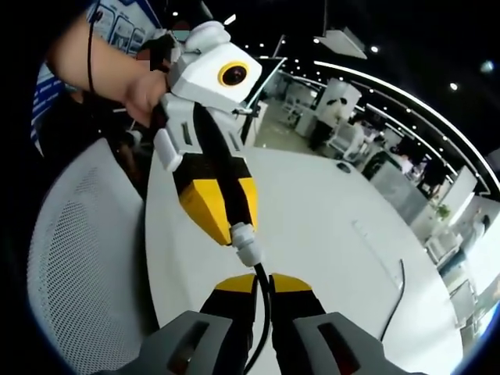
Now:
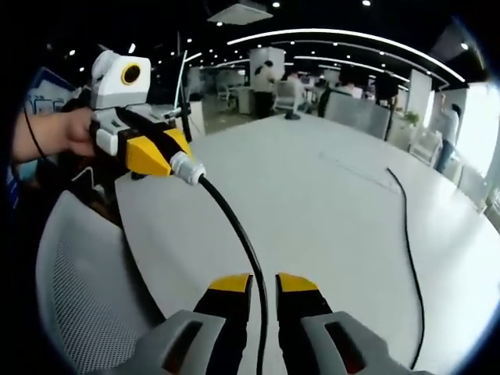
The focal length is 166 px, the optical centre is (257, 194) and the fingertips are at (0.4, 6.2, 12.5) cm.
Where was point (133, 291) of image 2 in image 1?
[132, 275]
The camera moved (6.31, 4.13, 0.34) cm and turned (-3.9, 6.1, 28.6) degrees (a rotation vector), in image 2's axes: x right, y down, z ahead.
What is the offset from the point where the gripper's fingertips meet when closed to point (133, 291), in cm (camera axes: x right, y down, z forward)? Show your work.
Same point in image 1: (132, 275)
Lens distortion: too large to triangulate
Estimated depth ≈ 17.6 cm
Right of the camera ≈ -20.0 cm
Down from the camera ≈ 15.7 cm
From the fingertips = (right, down, depth) - fingertips = (-20.0, 15.7, 17.6) - (0.4, 6.2, 12.5) = (-20.4, 9.5, 5.1) cm
Between the fingers? no
